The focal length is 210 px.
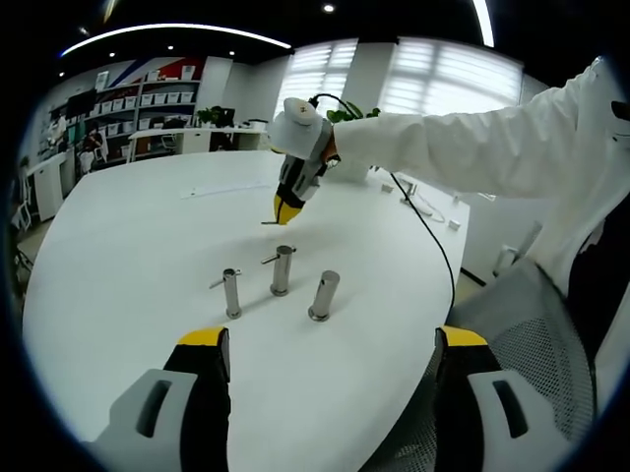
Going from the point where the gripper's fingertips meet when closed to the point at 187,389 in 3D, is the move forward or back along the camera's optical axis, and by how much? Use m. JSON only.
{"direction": "back", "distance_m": 0.069}

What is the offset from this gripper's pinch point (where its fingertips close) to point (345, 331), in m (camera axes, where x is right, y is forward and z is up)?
(0.015, 0.120, -0.051)

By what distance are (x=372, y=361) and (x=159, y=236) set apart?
1.253 ft

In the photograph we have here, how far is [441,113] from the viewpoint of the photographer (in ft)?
6.131

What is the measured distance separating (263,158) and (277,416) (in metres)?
1.028

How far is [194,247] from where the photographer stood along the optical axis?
288 mm

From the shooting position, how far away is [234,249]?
0.314 meters

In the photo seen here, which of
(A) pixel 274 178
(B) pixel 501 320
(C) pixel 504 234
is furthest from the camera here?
(C) pixel 504 234

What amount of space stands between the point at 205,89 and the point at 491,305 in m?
5.604

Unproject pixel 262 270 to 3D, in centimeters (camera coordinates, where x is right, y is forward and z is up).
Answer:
(-9.7, 29.0, -4.4)

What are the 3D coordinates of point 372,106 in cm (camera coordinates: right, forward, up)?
(57.7, 234.1, 178.9)

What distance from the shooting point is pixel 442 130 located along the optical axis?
0.724 ft

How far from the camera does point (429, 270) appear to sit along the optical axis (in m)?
0.410

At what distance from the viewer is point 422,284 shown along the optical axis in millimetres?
361

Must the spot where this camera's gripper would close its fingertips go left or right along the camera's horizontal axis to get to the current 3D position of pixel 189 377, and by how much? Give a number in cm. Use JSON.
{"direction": "left", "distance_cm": 5.8}

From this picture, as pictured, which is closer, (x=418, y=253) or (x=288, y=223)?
(x=288, y=223)

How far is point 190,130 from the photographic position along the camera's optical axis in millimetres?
1958

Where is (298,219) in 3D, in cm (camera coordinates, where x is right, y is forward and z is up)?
(-6.7, 45.8, 4.6)

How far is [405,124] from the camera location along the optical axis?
23.9cm

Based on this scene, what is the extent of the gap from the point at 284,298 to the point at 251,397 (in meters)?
0.137

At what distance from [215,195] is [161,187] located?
7.44 inches

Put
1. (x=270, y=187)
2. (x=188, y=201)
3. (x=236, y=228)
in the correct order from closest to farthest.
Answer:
(x=236, y=228), (x=188, y=201), (x=270, y=187)

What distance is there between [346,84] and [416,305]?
3.237 metres

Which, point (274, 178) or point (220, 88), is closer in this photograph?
point (274, 178)

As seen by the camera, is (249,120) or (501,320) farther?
(249,120)

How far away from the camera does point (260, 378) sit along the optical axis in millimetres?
159

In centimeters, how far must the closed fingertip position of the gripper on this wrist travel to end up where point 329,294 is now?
10.6
